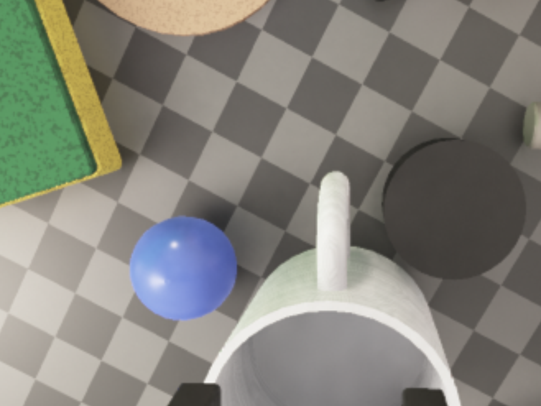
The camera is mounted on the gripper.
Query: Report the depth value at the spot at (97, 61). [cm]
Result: 26.5 cm.
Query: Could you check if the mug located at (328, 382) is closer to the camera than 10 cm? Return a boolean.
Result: False
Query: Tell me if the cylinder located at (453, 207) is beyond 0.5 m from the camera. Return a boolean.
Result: False
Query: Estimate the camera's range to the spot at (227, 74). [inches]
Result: 10.1 in.
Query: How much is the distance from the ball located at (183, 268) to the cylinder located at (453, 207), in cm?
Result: 10.7 cm.
